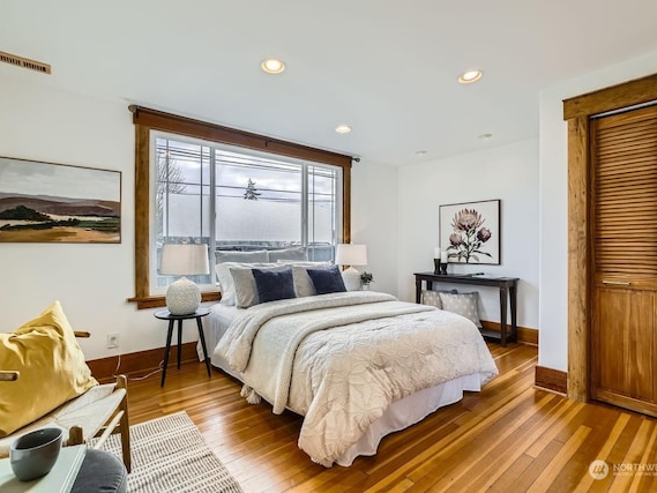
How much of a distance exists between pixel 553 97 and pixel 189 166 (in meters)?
3.31

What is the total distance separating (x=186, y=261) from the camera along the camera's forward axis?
9.33ft

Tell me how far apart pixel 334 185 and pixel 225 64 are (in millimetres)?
2573

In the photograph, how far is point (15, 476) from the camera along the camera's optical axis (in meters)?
0.97

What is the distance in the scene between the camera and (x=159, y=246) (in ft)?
10.8

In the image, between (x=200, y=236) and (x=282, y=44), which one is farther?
(x=200, y=236)

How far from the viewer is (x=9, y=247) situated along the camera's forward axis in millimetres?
2521

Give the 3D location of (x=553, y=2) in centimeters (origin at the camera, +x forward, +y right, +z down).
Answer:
(184, 117, -127)

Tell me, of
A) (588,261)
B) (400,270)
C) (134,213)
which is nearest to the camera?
(588,261)

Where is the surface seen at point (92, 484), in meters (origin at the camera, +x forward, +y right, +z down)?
(1.04, -0.73, 0.74)

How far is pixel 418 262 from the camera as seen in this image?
524cm

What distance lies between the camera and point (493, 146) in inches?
174

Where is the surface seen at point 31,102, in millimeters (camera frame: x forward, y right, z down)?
(2604, -2319, -1127)

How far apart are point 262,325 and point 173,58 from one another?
196 centimetres

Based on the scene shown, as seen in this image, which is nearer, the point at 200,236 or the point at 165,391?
the point at 165,391

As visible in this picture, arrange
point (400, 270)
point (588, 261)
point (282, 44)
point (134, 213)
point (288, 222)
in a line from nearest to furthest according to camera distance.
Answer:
point (282, 44)
point (588, 261)
point (134, 213)
point (288, 222)
point (400, 270)

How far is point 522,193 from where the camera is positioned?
13.9 feet

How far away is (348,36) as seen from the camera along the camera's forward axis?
6.88 feet

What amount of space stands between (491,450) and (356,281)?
96.4 inches

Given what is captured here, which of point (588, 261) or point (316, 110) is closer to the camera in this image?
point (588, 261)

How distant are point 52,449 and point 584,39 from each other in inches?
129

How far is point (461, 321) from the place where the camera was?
2.67 meters

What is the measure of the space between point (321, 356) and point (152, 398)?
1.50 meters
